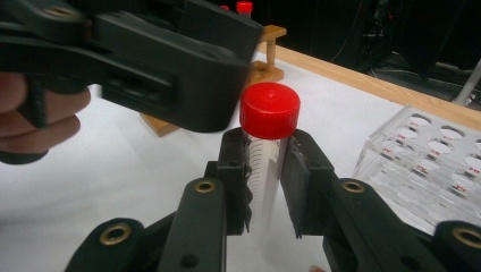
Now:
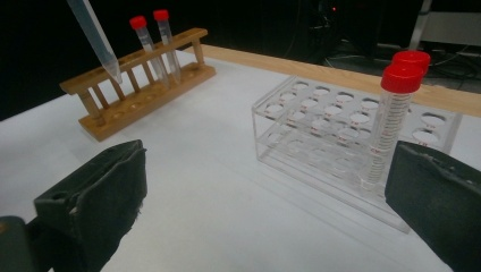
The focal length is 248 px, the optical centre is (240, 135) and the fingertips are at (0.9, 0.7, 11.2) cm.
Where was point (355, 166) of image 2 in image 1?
out of view
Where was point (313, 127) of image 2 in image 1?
[454, 184]
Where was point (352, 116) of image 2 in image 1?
out of view
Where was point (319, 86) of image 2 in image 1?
[445, 125]
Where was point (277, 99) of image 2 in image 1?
[394, 133]
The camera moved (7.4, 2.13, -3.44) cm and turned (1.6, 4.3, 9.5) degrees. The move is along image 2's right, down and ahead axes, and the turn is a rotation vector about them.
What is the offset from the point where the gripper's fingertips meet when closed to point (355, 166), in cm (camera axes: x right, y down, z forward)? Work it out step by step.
In image 1: out of view, so can't triangulate
Estimated depth ≈ 21.8 cm
Right of the camera ≈ 10.3 cm
Down from the camera ≈ 2.7 cm
Offset = (right, down, depth) - fingertips = (10.3, 2.7, 21.8) - (0.9, 0.7, 11.2) = (9.4, 2.0, 10.6) cm
Between the fingers? no
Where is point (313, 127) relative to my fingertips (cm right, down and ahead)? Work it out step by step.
In image 1: (454, 184)
Lens distortion: small
Corrected for the turn = (454, 184) rotated by (-1.6, -4.3, -9.5) degrees = (429, 155)
Shift in x = 429 - 313 = 116 px
Pixels from centre = 429 - 240 = 189 px
Depth = (focal length * move right - pixels from centre * move ahead) / shift = (248 * 7.4 - 189 * (-3.44)) / 116 = (1835.2 - (-650.16)) / 116 = 2485.36 / 116 = 21.4 cm
Right of the camera = (x - centre x) * depth / focal length = (313 - 240) * 21.4 / 248 = 6.3 cm
Down from the camera = (y - centre y) * depth / focal length = (127 - 135) * 21.4 / 248 = -0.7 cm
Offset = (right, down, depth) - fingertips = (6.3, -0.7, 21.4) - (0.9, 0.7, 11.2) = (5.4, -1.4, 10.2) cm
Between the fingers? no
